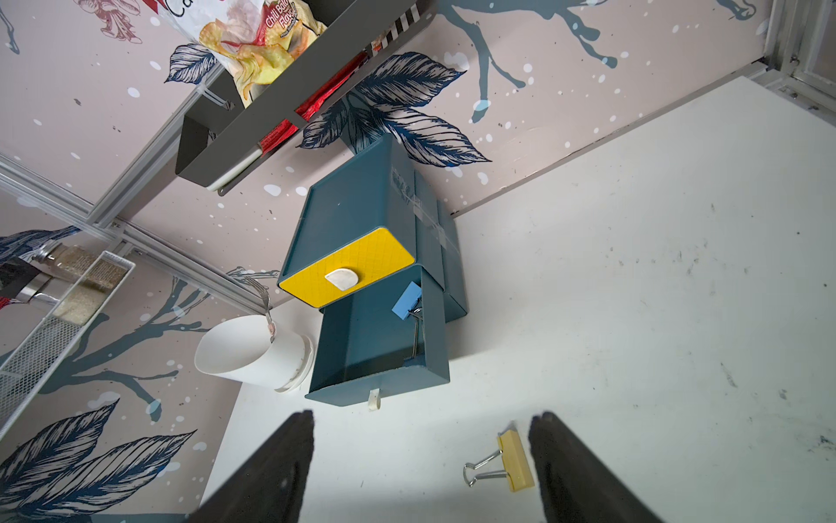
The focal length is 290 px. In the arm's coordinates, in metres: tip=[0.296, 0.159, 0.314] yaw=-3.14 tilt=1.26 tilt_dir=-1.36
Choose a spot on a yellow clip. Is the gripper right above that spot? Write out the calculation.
Yellow clip: pixel (518, 473)
Going straight down, the gripper lands at: (585, 506)
Offset right in the image ≈ -0.057 m
Offset up in the image ≈ 0.028 m
Image right, in the arm's axes = (cos(yaw), sin(yaw)) = (cos(-3.14), sin(-3.14)) = (-1.000, -0.002)
Image up, in the arm's axes = (-sin(yaw), cos(yaw)) = (0.002, -1.000)
Move = offset right × image right + offset up × image up = -0.057 × (-1.000, -0.002) + 0.028 × (0.002, -1.000) = (0.057, -0.028) m
New position = tip + move = (0.296, 0.159) + (0.057, -0.028) = (0.353, 0.131) m
Distance to move = √(0.057² + (-0.028)²) = 0.064 m
Lined up (within 0.02 m)? 0.064 ≥ 0.02, so no
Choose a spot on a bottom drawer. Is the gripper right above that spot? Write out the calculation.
Bottom drawer: pixel (364, 353)
Going straight down, the gripper lands at: (585, 506)
Offset right in the image ≈ -0.242 m
Offset up in the image ≈ 0.173 m
Image right, in the arm's axes = (cos(yaw), sin(yaw)) = (cos(-3.14), sin(-3.14)) = (-1.000, -0.002)
Image up, in the arm's axes = (-sin(yaw), cos(yaw)) = (0.002, -1.000)
Move = offset right × image right + offset up × image up = -0.242 × (-1.000, -0.002) + 0.173 × (0.002, -1.000) = (0.242, -0.173) m
New position = tip + move = (0.296, 0.159) + (0.242, -0.173) = (0.538, -0.014) m
Distance to move = √(0.242² + (-0.173)²) = 0.297 m
Lined up (within 0.02 m)? 0.297 ≥ 0.02, so no
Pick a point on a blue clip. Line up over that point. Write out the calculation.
Blue clip: pixel (407, 300)
Going straight down, the gripper lands at: (585, 506)
Offset right in the image ≈ -0.152 m
Offset up in the image ≈ 0.222 m
Image right, in the arm's axes = (cos(yaw), sin(yaw)) = (cos(-3.14), sin(-3.14)) = (-1.000, -0.002)
Image up, in the arm's axes = (-sin(yaw), cos(yaw)) = (0.002, -1.000)
Move = offset right × image right + offset up × image up = -0.152 × (-1.000, -0.002) + 0.222 × (0.002, -1.000) = (0.152, -0.222) m
New position = tip + move = (0.296, 0.159) + (0.152, -0.222) = (0.448, -0.063) m
Distance to move = √(0.152² + (-0.222)²) = 0.269 m
Already lined up (within 0.02 m)? 0.269 ≥ 0.02, so no
